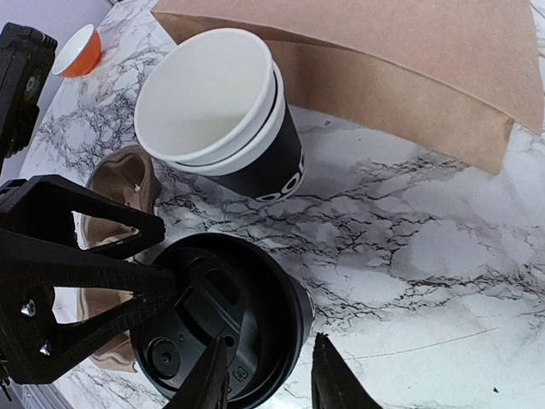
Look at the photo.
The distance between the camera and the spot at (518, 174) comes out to 19 centimeters.
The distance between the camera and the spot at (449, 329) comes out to 18 centimeters.
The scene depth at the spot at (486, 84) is 13 centimeters.
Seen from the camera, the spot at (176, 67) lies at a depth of 16 centimeters.
